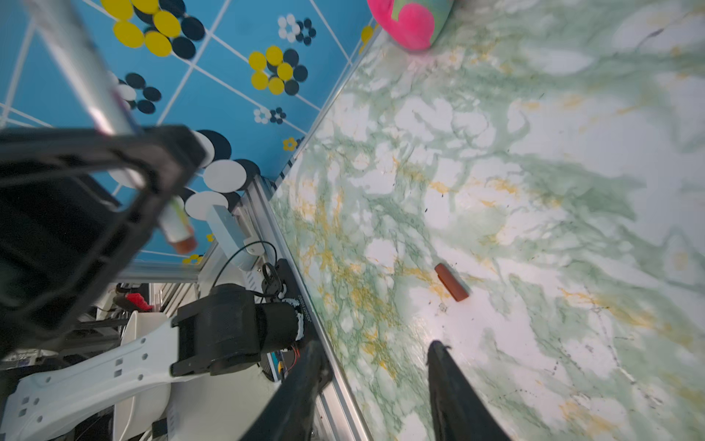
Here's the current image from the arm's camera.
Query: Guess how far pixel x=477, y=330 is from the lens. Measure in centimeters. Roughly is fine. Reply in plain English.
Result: I'd estimate 24 cm.
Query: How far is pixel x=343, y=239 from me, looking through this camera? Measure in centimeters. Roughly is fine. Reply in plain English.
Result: The camera is 36 cm from pixel x=343, y=239.
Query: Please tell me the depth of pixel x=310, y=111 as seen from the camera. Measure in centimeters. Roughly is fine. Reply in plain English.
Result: Maybe 51 cm.
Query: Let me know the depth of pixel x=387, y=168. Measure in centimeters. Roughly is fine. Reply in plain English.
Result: It's roughly 34 cm from the lens.
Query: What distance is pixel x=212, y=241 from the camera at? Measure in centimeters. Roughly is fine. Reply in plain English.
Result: 59 cm from the camera.
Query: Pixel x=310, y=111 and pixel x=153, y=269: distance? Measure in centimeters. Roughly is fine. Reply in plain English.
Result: About 48 cm.
